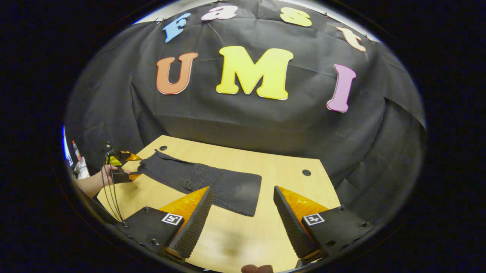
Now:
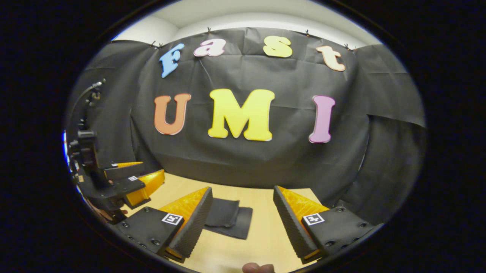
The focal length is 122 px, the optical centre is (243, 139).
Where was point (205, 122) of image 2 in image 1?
[213, 78]
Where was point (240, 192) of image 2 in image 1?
[248, 155]
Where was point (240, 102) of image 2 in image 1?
[254, 59]
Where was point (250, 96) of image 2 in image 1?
[266, 53]
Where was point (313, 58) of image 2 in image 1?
[333, 34]
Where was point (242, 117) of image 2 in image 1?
[256, 73]
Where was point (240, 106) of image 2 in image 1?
[254, 62]
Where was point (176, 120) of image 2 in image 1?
[180, 79]
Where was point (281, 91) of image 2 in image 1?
[300, 53]
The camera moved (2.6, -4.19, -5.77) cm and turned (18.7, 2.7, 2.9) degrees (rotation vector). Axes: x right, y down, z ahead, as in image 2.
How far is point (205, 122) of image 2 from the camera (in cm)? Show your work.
In image 1: (213, 78)
Lens distortion: too large to triangulate
Depth ≈ 66.9 cm
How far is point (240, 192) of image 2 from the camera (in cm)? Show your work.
In image 1: (248, 155)
Lens distortion: too large to triangulate
Depth ≈ 63.6 cm
